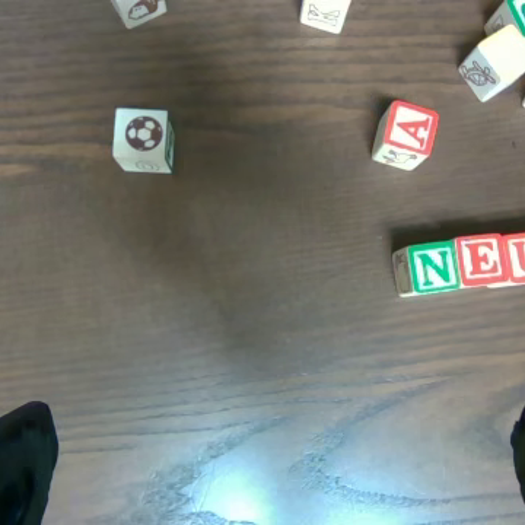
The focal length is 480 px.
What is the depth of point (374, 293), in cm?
31.0
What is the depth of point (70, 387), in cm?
28.8
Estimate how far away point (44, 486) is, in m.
0.10
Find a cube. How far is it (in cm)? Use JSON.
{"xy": [499, 60], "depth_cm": 29.7}
